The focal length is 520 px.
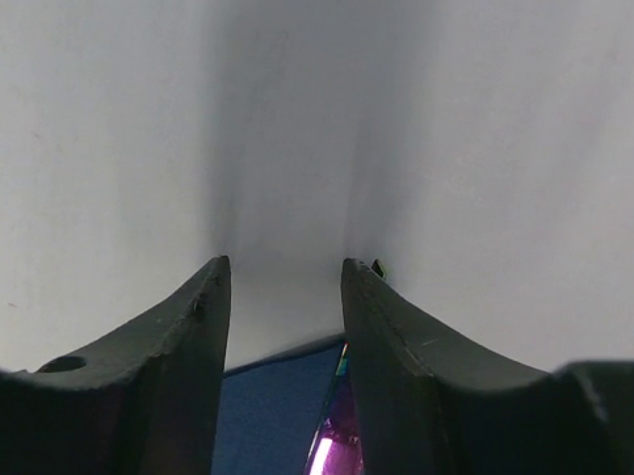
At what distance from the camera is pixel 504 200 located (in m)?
0.143

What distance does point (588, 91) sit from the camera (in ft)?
0.429

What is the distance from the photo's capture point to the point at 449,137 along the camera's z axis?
136 millimetres

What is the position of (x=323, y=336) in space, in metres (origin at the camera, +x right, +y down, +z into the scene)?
(0.002, 0.031, 0.163)

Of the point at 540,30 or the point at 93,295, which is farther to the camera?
the point at 93,295

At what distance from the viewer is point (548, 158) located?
0.453ft

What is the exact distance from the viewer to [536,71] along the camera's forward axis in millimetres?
129

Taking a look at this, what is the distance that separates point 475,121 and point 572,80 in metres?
0.025

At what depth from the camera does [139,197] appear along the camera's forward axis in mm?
145

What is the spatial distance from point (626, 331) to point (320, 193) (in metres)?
0.101

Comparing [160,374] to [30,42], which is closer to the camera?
[160,374]

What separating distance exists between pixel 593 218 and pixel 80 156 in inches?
5.68

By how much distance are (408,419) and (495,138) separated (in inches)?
3.49

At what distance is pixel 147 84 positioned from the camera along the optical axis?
0.132 m

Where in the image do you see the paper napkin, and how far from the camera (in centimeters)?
[257,445], 18.2 centimeters

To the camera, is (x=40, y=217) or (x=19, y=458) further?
(x=40, y=217)

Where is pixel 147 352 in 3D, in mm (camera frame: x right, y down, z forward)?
(-27, 18, 82)

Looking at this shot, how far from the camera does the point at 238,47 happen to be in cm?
12.8
